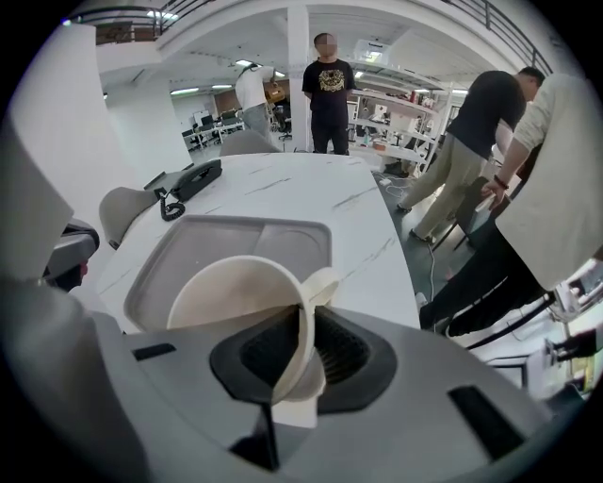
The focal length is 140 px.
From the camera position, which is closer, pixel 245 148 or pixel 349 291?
pixel 349 291

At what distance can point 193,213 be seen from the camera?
0.982ft

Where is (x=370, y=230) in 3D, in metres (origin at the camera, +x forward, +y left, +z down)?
(0.255, -0.129, -0.012)

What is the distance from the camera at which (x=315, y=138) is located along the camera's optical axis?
1368mm

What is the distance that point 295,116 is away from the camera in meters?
1.663

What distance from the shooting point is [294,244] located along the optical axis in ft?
0.691

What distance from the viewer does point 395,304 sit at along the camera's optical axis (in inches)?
6.63

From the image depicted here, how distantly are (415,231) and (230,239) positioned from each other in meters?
1.592

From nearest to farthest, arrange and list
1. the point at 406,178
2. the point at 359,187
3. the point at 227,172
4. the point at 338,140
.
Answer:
the point at 359,187
the point at 227,172
the point at 338,140
the point at 406,178

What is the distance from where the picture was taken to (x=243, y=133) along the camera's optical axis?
2.502 ft

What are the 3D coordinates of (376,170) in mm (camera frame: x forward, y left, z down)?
(2225, -1302, -1183)

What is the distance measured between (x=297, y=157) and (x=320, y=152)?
47.38 inches

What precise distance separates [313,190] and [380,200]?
168 mm

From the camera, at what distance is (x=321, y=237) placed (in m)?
0.217

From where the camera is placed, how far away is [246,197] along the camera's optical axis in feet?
1.081

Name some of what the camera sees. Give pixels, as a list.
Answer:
- wall (304, 324)

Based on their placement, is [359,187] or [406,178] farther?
[406,178]

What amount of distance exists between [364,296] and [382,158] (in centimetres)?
284.7
